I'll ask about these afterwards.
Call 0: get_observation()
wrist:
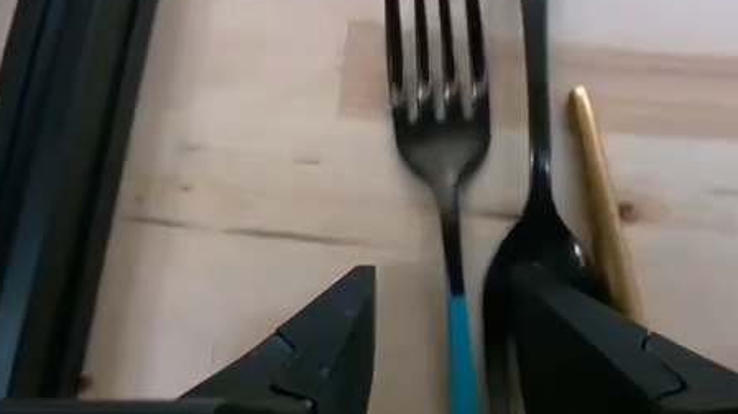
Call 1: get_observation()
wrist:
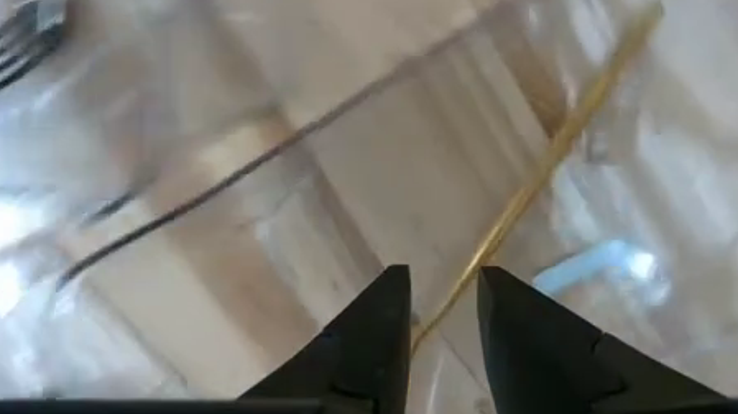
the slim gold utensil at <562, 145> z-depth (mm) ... 203
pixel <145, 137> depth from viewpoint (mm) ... 246
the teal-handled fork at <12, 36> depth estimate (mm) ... 247
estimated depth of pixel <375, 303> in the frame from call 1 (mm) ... 86
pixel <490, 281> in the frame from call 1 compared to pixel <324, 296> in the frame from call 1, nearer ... pixel <490, 281> in the frame from call 1
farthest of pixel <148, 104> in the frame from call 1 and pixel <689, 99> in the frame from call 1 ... pixel <148, 104> in the frame from call 1
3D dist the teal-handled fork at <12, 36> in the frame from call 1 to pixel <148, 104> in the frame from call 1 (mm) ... 71
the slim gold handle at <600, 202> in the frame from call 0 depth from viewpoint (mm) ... 108
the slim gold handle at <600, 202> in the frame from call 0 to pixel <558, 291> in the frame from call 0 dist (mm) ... 29
